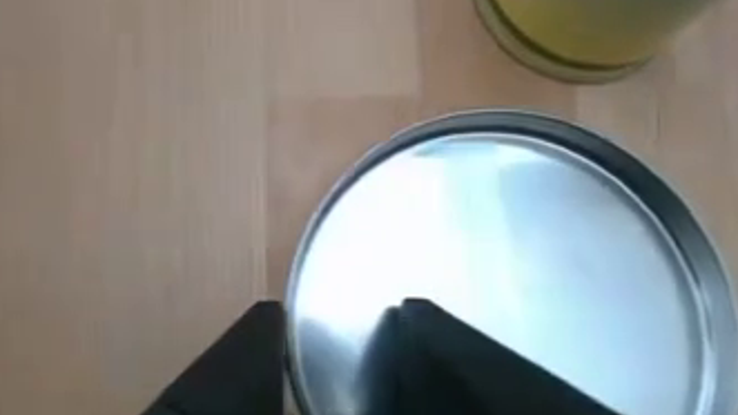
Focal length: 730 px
From where the picture was taken, pixel x=166, y=114 is about 20.2 cm away.
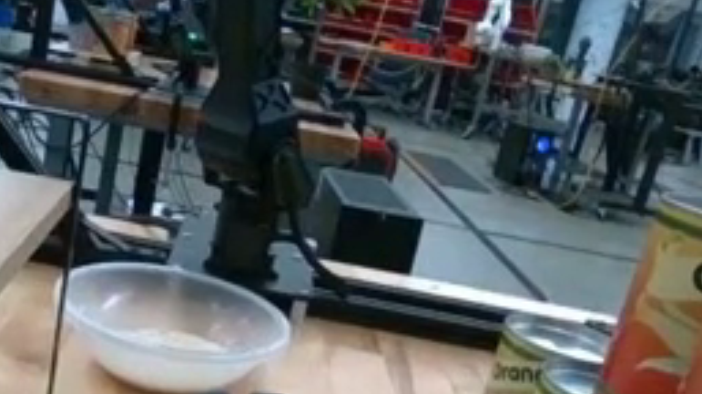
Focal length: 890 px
From where the picture was taken, pixel x=457, y=264 is about 436.6 cm away.
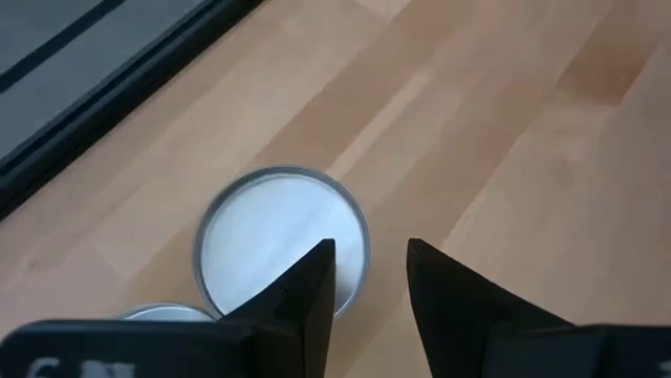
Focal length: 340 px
From where the picture was taken, pixel x=406, y=107 is about 26.2 cm away.
